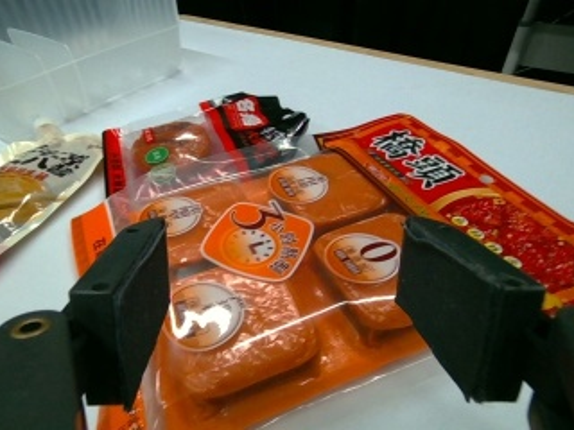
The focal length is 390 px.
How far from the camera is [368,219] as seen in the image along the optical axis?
215mm

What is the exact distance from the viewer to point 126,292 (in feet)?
0.223

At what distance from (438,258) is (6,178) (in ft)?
0.946

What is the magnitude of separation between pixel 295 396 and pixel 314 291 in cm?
4.5

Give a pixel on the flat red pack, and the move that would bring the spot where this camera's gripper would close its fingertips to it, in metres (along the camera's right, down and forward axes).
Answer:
(490, 206), offset (0.119, -0.011, 0.125)

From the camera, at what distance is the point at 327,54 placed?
1.544ft

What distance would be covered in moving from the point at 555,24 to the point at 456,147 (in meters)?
1.547

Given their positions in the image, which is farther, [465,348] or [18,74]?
[18,74]

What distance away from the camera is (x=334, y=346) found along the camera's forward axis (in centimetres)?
16.1

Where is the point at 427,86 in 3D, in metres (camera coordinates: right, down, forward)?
(0.136, -0.126, 0.394)

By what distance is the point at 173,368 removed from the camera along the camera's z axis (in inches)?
5.99

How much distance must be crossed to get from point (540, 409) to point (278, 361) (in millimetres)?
102

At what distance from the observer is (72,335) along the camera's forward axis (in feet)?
0.212

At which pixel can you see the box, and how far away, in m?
(51, 54), 0.342 m

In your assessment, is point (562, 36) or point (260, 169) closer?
point (260, 169)

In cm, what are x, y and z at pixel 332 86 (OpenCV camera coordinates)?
(4.5, -13.0, 40.1)

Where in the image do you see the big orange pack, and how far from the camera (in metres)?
[266, 296], 0.173 metres

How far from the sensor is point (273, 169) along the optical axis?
0.250 meters

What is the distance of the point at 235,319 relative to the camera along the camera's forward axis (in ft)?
0.537

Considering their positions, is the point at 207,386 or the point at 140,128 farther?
the point at 140,128
